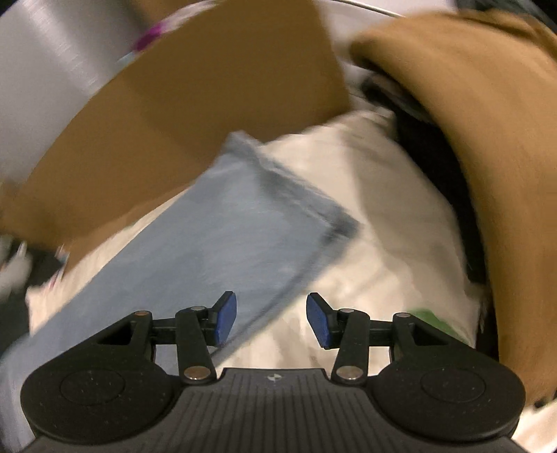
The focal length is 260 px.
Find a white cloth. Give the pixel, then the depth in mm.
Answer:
(383, 216), 215 mm

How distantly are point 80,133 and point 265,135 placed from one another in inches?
12.00

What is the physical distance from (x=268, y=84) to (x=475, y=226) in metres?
0.254

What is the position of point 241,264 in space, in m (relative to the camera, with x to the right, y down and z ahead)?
(-0.033, 0.031, 0.256)

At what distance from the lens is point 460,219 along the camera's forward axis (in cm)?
17.2

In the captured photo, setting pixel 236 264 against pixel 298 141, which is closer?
pixel 236 264

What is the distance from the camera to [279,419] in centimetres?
4.2

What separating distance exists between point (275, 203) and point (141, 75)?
21.9 cm

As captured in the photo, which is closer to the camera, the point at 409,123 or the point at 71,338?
the point at 409,123

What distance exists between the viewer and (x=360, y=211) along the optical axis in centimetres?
22.7

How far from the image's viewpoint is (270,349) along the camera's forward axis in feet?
0.641

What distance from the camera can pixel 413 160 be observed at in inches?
8.94

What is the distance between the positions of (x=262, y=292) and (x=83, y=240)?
21.66 inches

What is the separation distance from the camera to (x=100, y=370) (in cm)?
4.8

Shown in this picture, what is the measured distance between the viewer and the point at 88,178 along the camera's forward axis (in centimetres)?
39.2

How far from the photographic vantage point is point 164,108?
280 millimetres

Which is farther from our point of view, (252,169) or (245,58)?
(252,169)

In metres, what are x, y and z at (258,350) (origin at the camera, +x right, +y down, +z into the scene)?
(-0.014, 0.097, 0.199)
